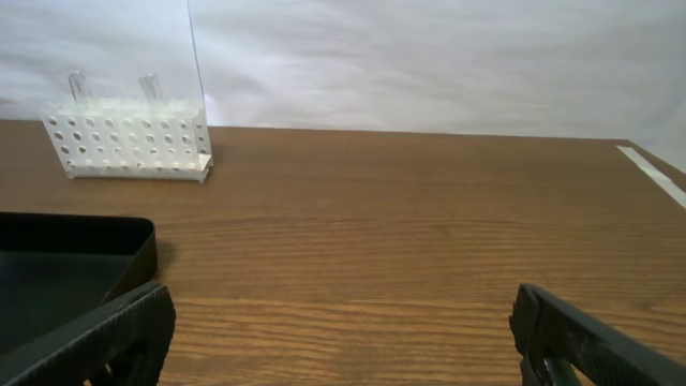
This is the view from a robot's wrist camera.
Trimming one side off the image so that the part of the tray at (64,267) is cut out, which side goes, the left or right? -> Left.
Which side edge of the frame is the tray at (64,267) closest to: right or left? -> Left.
